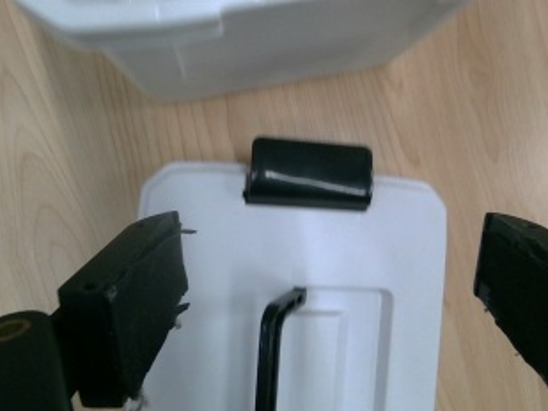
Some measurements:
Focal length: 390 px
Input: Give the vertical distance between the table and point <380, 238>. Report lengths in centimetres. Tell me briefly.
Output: Relative to the table, the height of point <380, 238> is 2.7 centimeters.
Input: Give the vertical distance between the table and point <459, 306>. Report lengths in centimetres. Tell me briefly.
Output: Measured up from the table, point <459, 306> is at 0.0 centimeters.
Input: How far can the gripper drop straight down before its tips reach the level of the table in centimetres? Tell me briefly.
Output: The tool tip's height over the table is 12.8 centimeters.
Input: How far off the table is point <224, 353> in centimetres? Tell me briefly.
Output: Measured up from the table, point <224, 353> is at 2.7 centimeters.
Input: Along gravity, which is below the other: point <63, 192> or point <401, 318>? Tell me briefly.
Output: Of point <63, 192> and point <401, 318>, point <63, 192> is lower.
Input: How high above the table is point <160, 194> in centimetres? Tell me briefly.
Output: Relative to the table, the height of point <160, 194> is 2.7 centimeters.
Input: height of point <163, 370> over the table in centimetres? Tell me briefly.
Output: Point <163, 370> is 2.7 centimeters above the table.
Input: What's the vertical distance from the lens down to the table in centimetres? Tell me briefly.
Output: The camera is 23.6 centimeters above the table.
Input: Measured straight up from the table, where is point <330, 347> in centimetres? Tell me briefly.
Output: Point <330, 347> is 2.5 centimeters above the table.
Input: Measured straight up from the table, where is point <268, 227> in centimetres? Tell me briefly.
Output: Measured up from the table, point <268, 227> is at 2.8 centimeters.
